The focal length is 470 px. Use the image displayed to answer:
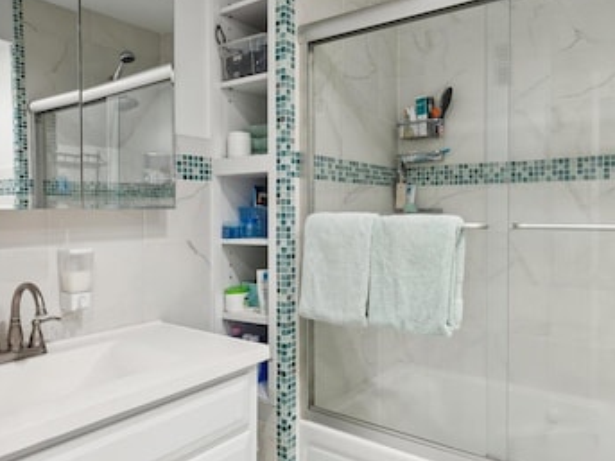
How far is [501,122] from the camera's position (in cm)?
142

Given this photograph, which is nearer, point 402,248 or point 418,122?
point 402,248

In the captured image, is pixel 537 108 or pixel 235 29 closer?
pixel 537 108

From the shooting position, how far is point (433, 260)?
1.36 meters

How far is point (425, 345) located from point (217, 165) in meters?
1.02

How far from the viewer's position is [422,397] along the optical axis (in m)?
1.64

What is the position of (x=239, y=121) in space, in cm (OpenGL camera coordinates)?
(-25, 44, -190)

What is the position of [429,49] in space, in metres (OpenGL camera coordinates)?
(0.44, 0.64, -1.58)

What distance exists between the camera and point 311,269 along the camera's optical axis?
63.5 inches

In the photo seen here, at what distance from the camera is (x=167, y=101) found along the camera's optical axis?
1.62m

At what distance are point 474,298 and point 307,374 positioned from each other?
2.16 ft

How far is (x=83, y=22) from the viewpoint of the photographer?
1.44 m

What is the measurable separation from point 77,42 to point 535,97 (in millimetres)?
1379

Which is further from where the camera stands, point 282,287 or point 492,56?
point 282,287

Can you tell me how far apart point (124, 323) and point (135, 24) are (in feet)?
3.13

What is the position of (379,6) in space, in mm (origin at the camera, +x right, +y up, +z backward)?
(245, 740, -1505)

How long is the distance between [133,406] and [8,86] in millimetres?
872

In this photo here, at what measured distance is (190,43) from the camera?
1.76m

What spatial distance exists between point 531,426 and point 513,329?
293 millimetres

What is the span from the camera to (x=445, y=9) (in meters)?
1.39

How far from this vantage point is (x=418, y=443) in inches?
57.6
